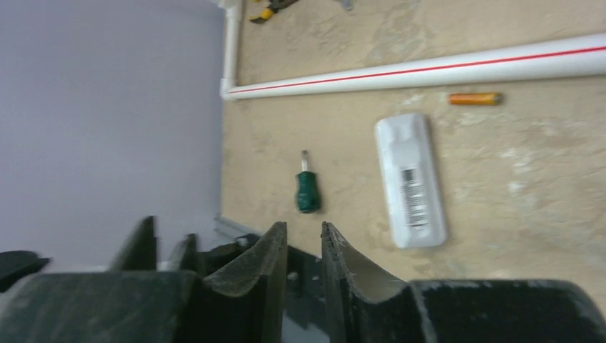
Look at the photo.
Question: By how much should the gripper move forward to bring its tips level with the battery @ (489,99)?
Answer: 138 mm

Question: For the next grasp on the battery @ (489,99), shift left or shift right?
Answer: right

